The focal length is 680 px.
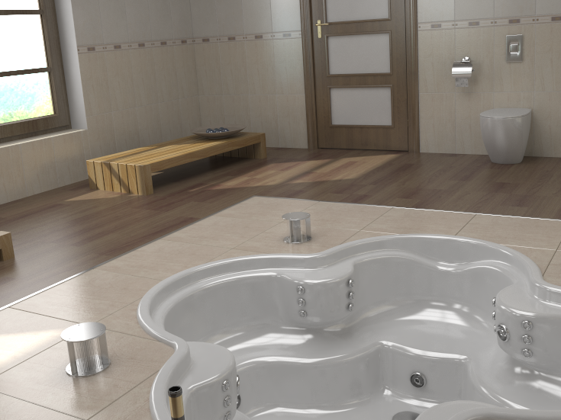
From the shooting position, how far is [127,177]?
4902mm

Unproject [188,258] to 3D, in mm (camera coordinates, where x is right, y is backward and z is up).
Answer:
(-462, -3424, -242)

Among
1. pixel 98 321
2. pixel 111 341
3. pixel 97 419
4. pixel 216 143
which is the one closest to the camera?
pixel 97 419

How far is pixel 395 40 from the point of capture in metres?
5.57

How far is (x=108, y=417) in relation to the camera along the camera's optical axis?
80.4 inches

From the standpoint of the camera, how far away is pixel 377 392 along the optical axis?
10.7 ft

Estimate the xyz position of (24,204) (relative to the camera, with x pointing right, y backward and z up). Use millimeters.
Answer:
(-1818, -4800, 39)

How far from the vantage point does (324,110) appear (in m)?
6.07

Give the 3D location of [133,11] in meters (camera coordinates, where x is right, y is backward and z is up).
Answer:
(-1.28, -5.84, 1.73)

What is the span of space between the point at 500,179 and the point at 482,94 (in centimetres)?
102

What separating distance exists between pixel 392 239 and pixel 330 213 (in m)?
0.65

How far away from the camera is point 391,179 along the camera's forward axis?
4810 mm

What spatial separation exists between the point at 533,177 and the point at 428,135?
48.2 inches

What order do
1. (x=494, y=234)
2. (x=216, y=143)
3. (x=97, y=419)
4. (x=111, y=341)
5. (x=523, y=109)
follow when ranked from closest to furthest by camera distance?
(x=97, y=419)
(x=111, y=341)
(x=494, y=234)
(x=523, y=109)
(x=216, y=143)

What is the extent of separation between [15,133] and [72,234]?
1.55 m

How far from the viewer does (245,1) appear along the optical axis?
243 inches

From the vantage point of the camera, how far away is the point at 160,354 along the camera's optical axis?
2419 mm

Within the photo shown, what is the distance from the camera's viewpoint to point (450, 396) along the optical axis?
10.2 ft

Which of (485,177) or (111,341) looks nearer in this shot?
(111,341)

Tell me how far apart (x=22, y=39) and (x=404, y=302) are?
3.54 m

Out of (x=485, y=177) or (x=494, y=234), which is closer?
(x=494, y=234)

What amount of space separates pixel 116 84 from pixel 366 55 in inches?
84.8
